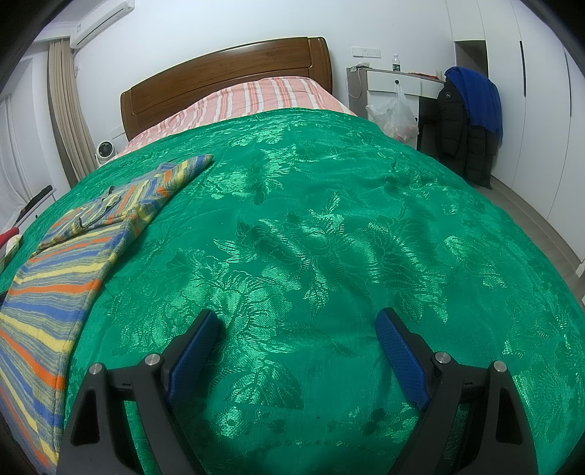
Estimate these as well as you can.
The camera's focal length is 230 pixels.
What is the depth value of the spot at pixel (405, 317)? About 3.7 inches
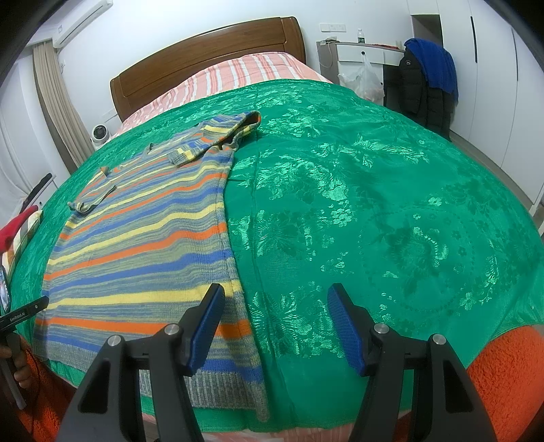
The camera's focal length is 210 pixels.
What is the depth value of the spot at pixel (204, 62)? About 48.5 inches
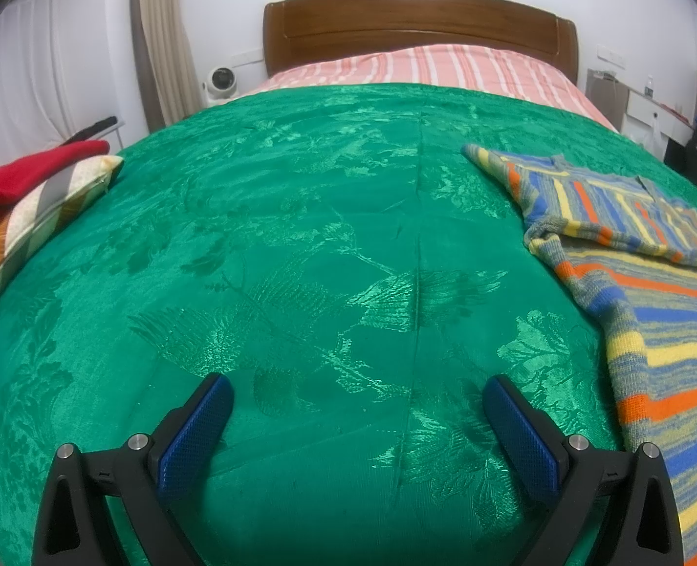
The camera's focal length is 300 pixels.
What is the depth value of the spot at pixel (371, 459)? About 3.1 inches
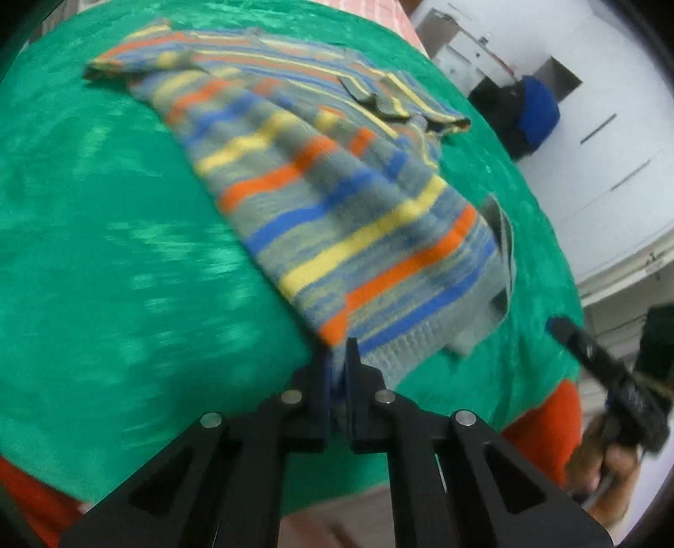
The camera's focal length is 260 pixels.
What is the depth value of the spot at pixel (258, 193)? About 4.9 inches
